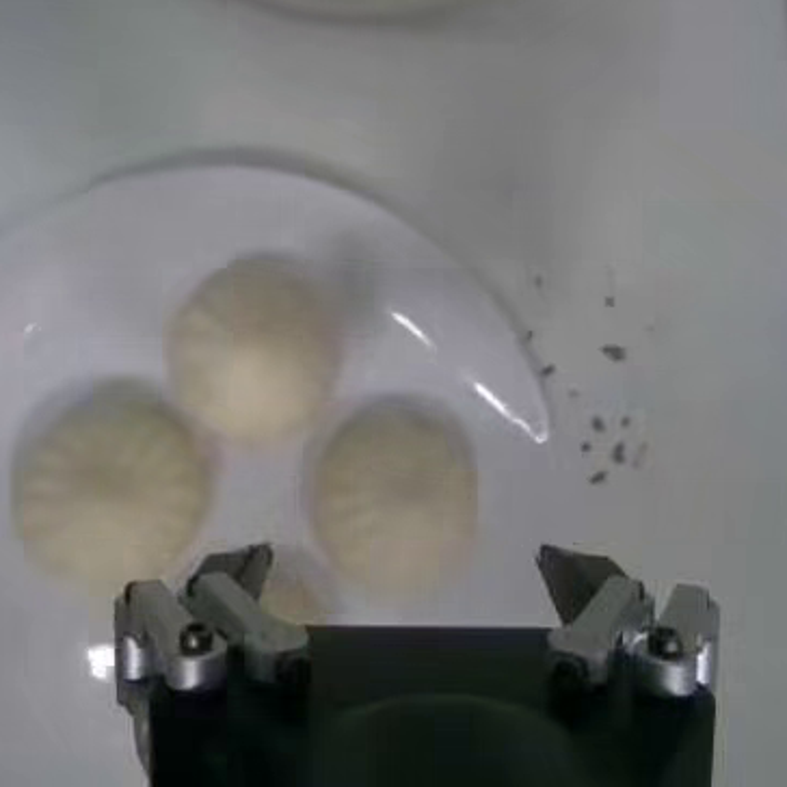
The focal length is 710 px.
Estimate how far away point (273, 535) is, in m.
0.325
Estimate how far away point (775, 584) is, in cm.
37.5
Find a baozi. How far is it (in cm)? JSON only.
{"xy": [254, 349], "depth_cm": 33.1}
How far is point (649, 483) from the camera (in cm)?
36.7
